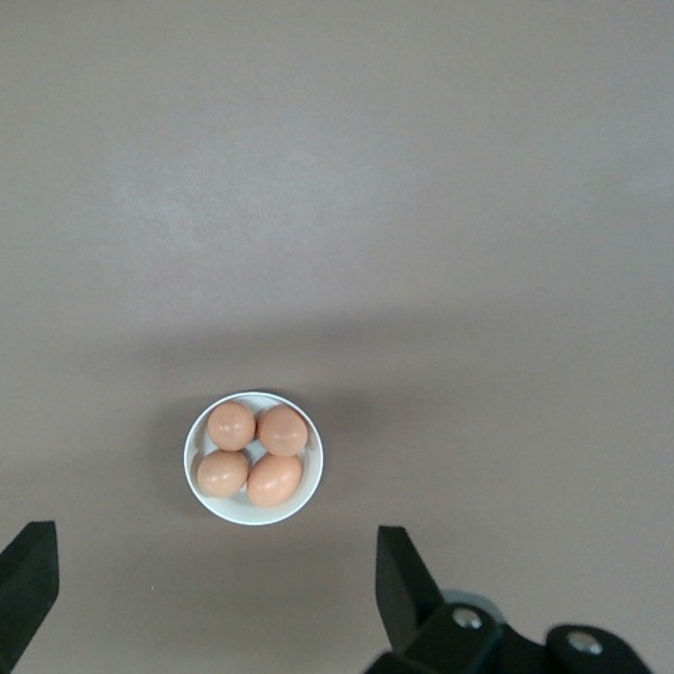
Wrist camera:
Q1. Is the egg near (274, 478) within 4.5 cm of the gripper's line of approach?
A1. No.

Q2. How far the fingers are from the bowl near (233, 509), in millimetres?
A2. 333 mm.

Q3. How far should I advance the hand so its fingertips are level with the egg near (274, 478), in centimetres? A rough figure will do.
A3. 29 cm.

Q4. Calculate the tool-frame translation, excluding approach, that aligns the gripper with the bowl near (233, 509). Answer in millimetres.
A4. Left by 8 mm; down by 128 mm.

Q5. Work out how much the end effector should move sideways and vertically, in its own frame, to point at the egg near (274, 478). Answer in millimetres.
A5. Right by 28 mm; down by 94 mm.

